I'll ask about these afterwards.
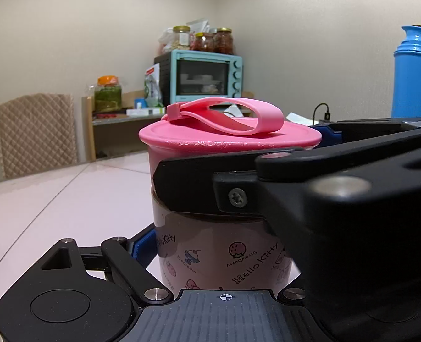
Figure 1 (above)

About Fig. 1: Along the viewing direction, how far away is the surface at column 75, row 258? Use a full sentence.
The distance between the lens and the surface at column 75, row 258 is 8.1 cm.

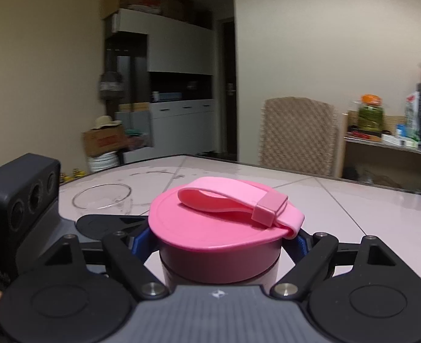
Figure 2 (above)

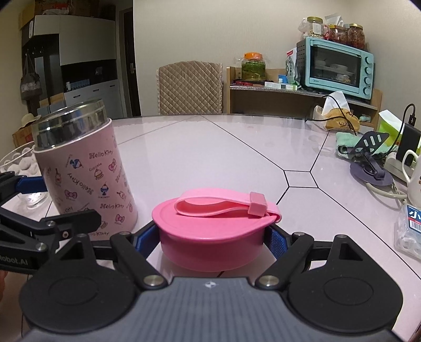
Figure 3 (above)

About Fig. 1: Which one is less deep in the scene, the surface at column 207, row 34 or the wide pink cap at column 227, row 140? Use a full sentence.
Between the surface at column 207, row 34 and the wide pink cap at column 227, row 140, the one that comes first in depth is the wide pink cap at column 227, row 140.

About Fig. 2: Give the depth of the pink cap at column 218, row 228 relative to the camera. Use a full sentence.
Measured from the camera, the pink cap at column 218, row 228 is 11.1 cm away.

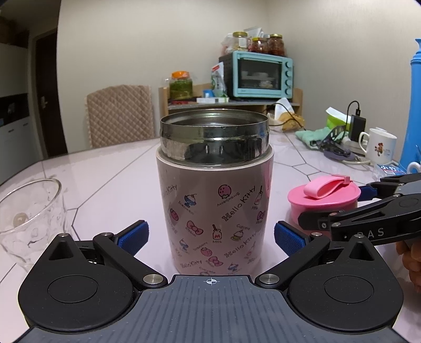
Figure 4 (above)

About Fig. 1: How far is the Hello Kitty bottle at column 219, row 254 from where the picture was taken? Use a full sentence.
Judging by eye, the Hello Kitty bottle at column 219, row 254 is 8.4 cm from the camera.

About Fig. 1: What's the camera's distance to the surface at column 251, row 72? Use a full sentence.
The surface at column 251, row 72 has a depth from the camera of 121.5 cm.

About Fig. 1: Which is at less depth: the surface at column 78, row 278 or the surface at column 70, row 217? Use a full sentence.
Of the surface at column 78, row 278 and the surface at column 70, row 217, the shallower in depth is the surface at column 78, row 278.

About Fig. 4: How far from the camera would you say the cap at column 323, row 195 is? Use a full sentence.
The depth of the cap at column 323, row 195 is 17.8 cm.

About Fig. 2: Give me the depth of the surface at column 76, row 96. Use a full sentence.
From where the picture was taken, the surface at column 76, row 96 is about 188.3 cm away.

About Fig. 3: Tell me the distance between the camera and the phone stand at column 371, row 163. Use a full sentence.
Relative to the camera, the phone stand at column 371, row 163 sits at a depth of 23.7 cm.

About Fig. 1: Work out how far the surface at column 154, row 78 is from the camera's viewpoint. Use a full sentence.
From where the picture was taken, the surface at column 154, row 78 is about 106.8 cm away.

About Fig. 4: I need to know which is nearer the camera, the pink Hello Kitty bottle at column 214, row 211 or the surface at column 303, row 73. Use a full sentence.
Looking at the pink Hello Kitty bottle at column 214, row 211 and the surface at column 303, row 73, what sits nearer the lens is the pink Hello Kitty bottle at column 214, row 211.

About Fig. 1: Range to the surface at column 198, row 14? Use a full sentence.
The z-distance from the camera to the surface at column 198, row 14 is 126.5 cm.

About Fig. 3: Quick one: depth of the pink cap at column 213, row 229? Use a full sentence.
The pink cap at column 213, row 229 is at a depth of 11.0 cm.

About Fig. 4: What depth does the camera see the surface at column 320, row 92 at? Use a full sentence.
The camera depth at the surface at column 320, row 92 is 95.5 cm.

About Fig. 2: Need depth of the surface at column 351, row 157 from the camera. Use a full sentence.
From the lens, the surface at column 351, row 157 is about 103.3 cm away.

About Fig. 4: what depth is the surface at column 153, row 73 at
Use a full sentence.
In camera coordinates, the surface at column 153, row 73 has a depth of 110.8 cm.

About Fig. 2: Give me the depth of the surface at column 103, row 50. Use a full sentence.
Measured from the camera, the surface at column 103, row 50 is 198.4 cm away.

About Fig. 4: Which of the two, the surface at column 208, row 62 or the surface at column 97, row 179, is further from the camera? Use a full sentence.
Ranking the surface at column 208, row 62 and the surface at column 97, row 179 by depth, the farther comes out as the surface at column 208, row 62.

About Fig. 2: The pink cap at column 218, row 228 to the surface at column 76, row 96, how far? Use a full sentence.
Measured point to point, the pink cap at column 218, row 228 and the surface at column 76, row 96 are 234.8 cm apart.

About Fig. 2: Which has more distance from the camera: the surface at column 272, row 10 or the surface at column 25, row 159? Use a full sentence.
Of the surface at column 25, row 159 and the surface at column 272, row 10, the more remote from the camera is the surface at column 272, row 10.

